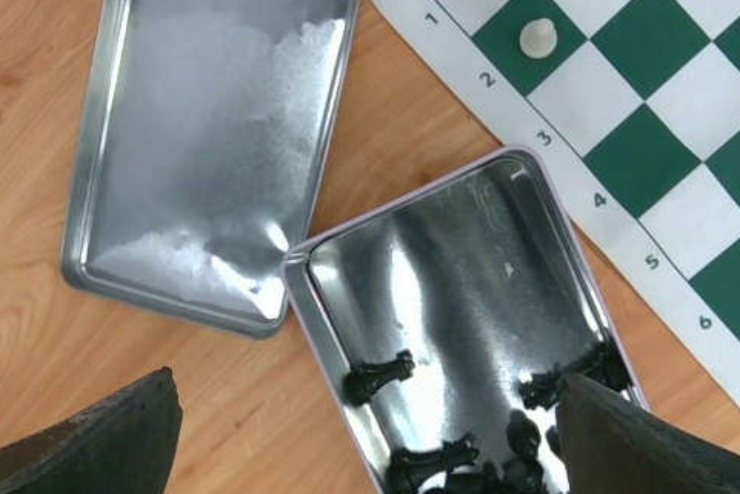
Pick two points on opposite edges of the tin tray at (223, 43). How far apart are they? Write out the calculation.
Physical size ≈ 12.0 cm
Opposite edges: (88, 92), (328, 138)
Size in pixels = √((328 - 88)² + (138 - 92)²) = 244 px
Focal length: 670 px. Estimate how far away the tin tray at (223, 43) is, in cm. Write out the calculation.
Depth = focal length · physical size / size in pixels = 670 · 12.0 / 244 = 33.0 cm
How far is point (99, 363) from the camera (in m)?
0.346
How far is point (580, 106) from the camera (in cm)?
29.7
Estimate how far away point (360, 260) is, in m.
0.317
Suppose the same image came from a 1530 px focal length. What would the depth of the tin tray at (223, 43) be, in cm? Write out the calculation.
Depth = focal length · physical size / size in pixels = 1530 · 12.0 / 244 = 75.2 cm
